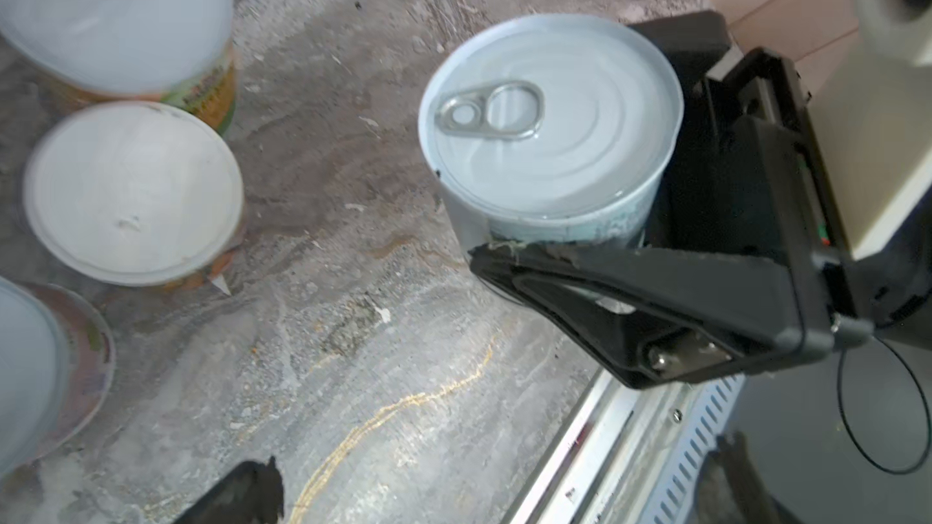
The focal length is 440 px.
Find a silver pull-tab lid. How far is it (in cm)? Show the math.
Location: (472, 112)
Endpoints: (437, 110), (543, 110)
Apparent size = 543 - 437 = 106 px
Real size ≈ 3.2 cm
Distance from the camera = focal length * real size / apparent size = 440 * 3.2 / 106 = 13.3 cm
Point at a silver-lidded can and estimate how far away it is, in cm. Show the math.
Location: (549, 112)
Endpoints: (419, 136), (679, 125)
Apparent size = sqrt((679 - 419)^2 + (136 - 125)^2) = 260 px
Real size ≈ 7.3 cm
Distance from the camera = focal length * real size / apparent size = 440 * 7.3 / 260 = 12.4 cm
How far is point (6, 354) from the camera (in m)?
0.151
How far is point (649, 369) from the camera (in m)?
0.143
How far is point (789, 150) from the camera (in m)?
0.135
